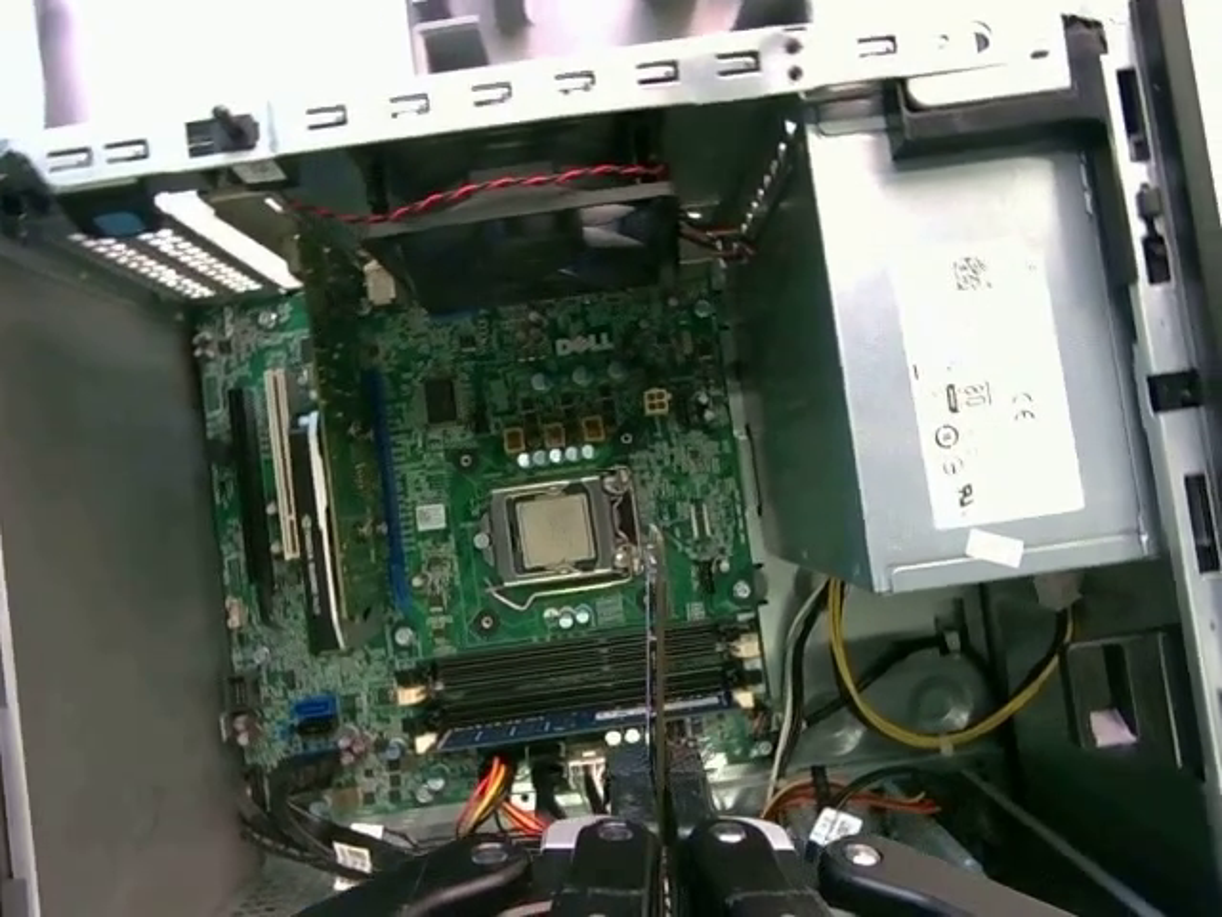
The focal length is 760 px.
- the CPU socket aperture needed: 4.5 centimeters.
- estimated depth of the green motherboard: 35.0 centimeters.
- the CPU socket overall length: 6.6 centimeters.
